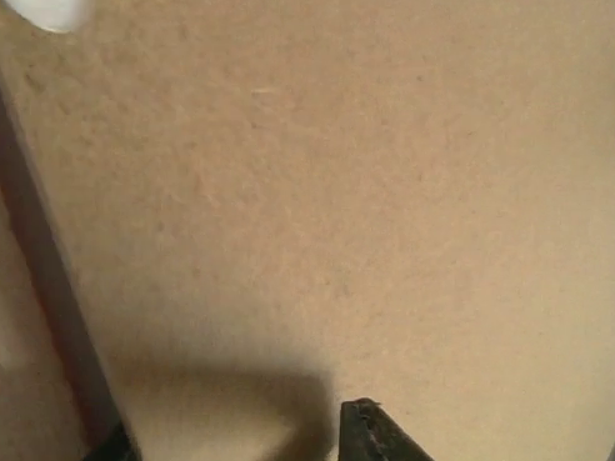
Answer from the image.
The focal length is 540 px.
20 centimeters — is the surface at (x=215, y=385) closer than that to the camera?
Yes
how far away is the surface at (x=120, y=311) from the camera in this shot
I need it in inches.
3.3 inches
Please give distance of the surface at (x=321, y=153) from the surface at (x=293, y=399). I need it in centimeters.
5.2 centimeters
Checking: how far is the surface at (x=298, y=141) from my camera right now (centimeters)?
11.3 centimeters
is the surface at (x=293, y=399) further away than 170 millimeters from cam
No
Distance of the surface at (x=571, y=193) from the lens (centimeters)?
24.8 centimeters
